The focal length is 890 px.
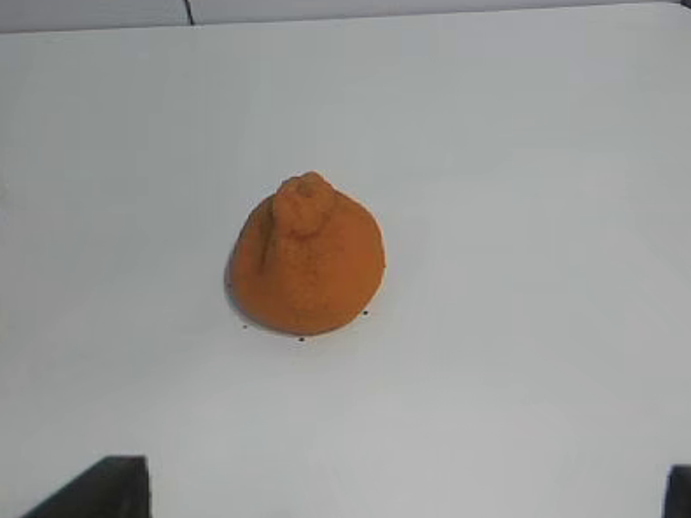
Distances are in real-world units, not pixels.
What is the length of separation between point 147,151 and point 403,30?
0.223 m

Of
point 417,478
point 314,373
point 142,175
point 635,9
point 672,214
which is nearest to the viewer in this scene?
point 417,478

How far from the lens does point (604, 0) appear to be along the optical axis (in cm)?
69.5

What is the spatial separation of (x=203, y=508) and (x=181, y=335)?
0.356 ft

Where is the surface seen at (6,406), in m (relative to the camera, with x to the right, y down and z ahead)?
(-0.168, 0.074, 0.459)

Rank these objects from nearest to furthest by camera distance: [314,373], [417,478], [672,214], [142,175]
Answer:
[417,478] → [314,373] → [672,214] → [142,175]

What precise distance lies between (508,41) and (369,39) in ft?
0.343

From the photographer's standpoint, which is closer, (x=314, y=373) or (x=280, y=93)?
(x=314, y=373)

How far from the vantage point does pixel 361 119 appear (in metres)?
0.615

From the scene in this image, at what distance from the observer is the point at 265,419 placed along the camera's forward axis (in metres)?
0.438

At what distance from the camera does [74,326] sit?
0.496 metres

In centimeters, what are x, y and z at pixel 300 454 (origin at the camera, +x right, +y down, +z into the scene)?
(-2.1, 9.2, 42.1)

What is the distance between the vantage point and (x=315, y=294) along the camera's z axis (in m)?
0.459

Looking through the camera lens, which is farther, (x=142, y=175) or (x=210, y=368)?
(x=142, y=175)

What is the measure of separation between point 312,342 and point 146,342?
0.088 metres

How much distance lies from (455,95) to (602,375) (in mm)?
261

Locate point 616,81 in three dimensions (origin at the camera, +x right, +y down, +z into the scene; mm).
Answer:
(190, -125, 625)

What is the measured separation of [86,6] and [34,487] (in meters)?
0.421

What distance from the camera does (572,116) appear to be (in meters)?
0.599

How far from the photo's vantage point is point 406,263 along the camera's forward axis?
50.8cm

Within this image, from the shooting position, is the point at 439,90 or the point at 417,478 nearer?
the point at 417,478

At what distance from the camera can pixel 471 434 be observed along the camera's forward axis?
0.420 meters

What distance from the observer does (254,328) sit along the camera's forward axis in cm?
48.3
